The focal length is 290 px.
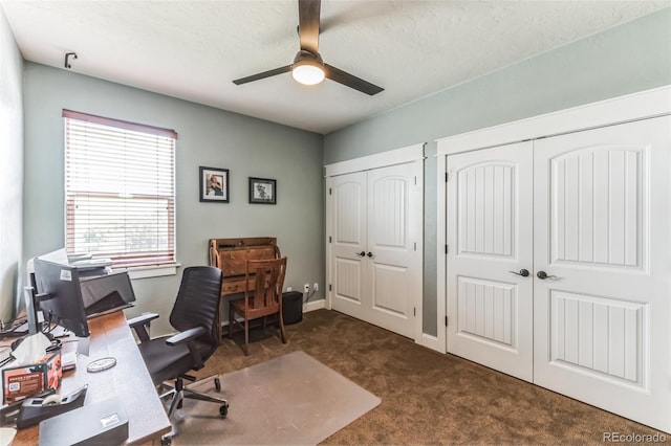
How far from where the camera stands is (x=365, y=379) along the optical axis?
7.93ft

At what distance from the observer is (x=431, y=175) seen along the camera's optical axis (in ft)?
9.88

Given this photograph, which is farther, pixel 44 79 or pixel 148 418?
pixel 44 79

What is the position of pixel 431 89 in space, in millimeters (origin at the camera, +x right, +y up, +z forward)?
(959, 1336, 2877)

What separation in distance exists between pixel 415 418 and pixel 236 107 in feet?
11.3

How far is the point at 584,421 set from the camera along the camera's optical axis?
75.0 inches

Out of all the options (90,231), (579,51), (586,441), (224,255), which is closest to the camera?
(586,441)

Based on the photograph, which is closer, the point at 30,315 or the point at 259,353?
the point at 30,315

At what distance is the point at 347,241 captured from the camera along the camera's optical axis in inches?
157

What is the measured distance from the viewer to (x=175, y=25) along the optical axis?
6.29ft

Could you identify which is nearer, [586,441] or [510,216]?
[586,441]

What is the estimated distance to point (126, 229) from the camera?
2844mm

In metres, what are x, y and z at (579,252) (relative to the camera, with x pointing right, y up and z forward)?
(1.78, -0.22, 2.11)

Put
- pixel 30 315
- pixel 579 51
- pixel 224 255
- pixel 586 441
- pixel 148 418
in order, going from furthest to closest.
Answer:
pixel 224 255
pixel 579 51
pixel 586 441
pixel 30 315
pixel 148 418

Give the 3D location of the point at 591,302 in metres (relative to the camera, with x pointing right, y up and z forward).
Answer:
(1.83, -0.56, 2.05)

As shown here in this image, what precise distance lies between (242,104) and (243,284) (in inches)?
80.6

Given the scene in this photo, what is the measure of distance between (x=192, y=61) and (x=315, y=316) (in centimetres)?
320

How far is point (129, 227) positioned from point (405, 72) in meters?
3.02

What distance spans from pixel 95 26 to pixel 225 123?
5.05 feet

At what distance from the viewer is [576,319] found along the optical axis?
6.97 feet

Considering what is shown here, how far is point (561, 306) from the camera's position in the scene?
7.19ft

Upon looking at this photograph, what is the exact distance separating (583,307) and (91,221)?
4.14 metres

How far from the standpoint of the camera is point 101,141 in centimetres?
270
